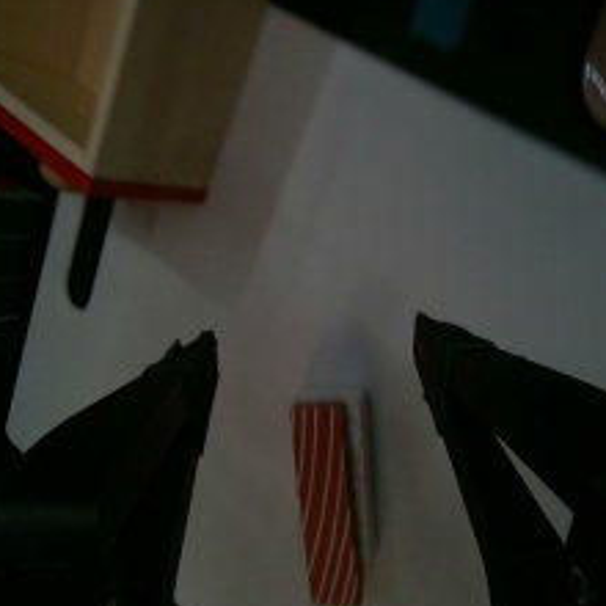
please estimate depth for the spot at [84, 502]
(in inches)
Approx. 2.8in

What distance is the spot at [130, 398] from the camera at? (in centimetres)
Approx. 9.9cm

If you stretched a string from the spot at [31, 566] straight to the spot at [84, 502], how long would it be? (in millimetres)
Approx. 11mm

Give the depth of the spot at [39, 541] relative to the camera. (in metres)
Approx. 0.070m

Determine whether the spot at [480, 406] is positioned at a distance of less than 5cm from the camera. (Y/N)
N

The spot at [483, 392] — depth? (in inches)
Approx. 4.1in

